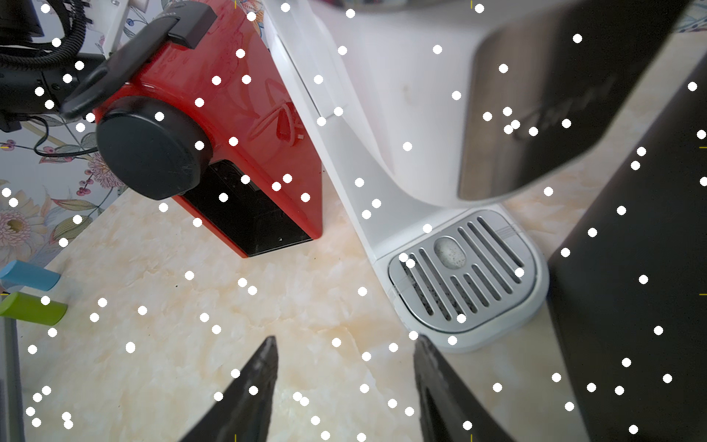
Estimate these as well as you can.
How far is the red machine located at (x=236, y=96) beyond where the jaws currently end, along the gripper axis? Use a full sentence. Looking down the gripper's axis, the fingertips are behind the red machine located at (x=236, y=96) by 16.5 cm.
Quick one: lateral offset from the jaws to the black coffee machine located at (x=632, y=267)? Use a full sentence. I need to move sideways to line up with the black coffee machine located at (x=632, y=267), and the move is 12.5 cm right.
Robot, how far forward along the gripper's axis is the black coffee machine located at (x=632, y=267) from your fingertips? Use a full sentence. The gripper's remaining advance to be level with the black coffee machine located at (x=632, y=267) is 2.5 cm.
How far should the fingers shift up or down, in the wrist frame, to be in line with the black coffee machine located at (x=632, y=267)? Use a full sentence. To line the gripper up with the black coffee machine located at (x=632, y=267) in its own frame, it must move 1.9 cm up.
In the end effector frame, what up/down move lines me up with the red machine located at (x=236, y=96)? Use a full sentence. In the tool frame, the up-or-down offset from the tool line to the red machine located at (x=236, y=96) is 7.6 cm up.
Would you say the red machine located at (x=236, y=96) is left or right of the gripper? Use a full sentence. Relative to the gripper, the red machine located at (x=236, y=96) is on the left.
